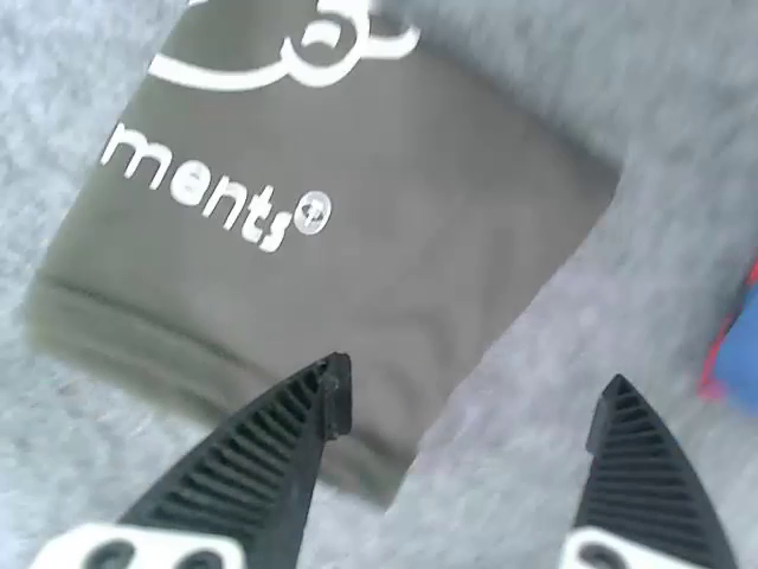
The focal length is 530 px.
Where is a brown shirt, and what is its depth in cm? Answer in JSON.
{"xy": [332, 236], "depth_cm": 21.1}
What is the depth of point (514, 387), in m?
0.230
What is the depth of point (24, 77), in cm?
19.7
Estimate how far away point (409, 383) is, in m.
0.231
